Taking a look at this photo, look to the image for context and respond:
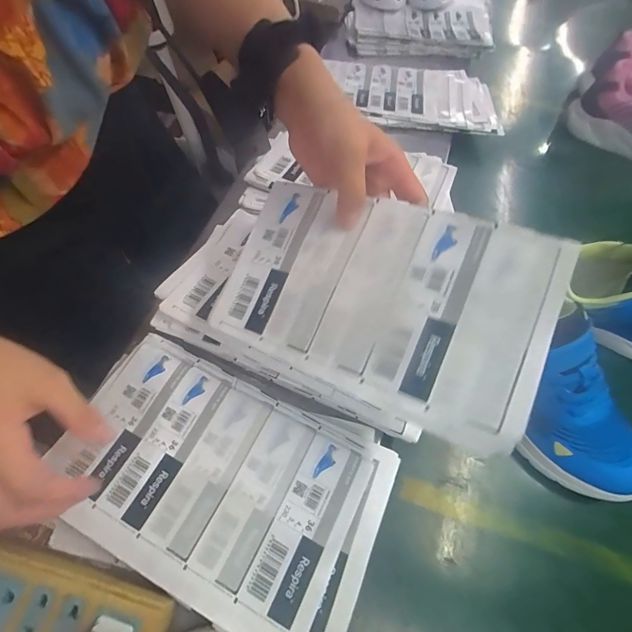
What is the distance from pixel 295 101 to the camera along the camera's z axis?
0.261m

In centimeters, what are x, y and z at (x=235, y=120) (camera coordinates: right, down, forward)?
(-6.8, -16.7, 30.7)

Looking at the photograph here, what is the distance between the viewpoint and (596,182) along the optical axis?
660mm

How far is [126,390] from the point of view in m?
0.323

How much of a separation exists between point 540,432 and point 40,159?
20.15 inches

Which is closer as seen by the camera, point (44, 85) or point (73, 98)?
point (44, 85)

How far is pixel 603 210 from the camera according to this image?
676mm

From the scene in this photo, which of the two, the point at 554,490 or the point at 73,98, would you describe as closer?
the point at 73,98

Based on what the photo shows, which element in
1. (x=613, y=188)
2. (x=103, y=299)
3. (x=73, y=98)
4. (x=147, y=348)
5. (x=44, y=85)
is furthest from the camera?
(x=613, y=188)

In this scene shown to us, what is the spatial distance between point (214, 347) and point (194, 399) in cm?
5.1

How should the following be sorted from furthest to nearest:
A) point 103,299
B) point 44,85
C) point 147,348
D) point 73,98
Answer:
point 103,299 → point 147,348 → point 73,98 → point 44,85

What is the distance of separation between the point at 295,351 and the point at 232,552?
0.523ft

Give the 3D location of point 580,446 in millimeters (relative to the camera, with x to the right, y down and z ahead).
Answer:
(236, 117, 320)

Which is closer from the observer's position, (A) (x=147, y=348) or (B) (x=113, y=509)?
(B) (x=113, y=509)

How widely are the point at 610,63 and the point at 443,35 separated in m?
0.277

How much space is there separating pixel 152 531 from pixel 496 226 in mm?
336

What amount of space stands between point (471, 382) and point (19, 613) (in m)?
0.332

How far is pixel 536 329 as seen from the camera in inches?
8.82

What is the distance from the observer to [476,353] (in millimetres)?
223

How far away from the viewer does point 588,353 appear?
308 mm

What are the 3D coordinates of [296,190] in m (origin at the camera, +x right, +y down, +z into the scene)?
(-0.017, -0.107, 0.306)

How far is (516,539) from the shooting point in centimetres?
33.0

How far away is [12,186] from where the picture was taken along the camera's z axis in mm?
308
